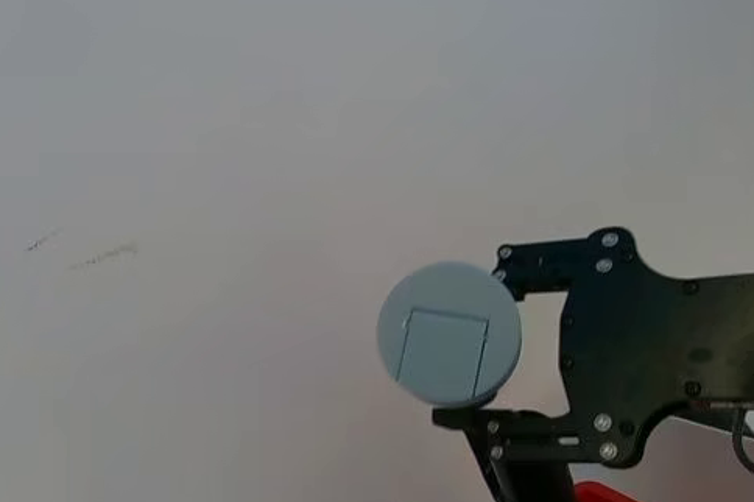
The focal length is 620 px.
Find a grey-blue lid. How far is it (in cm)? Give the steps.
Position in the image: (450, 323)
Endpoints: (377, 334), (521, 334)
Size in the image = 521 − 377 = 144 px
Actual size ≈ 4.9 cm
Depth = focal length × actual size ÷ size in the image = 620 × 4.9 ÷ 144 = 21.1 cm
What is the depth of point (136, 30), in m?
0.353
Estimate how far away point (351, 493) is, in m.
0.480
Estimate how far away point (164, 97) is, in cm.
36.6
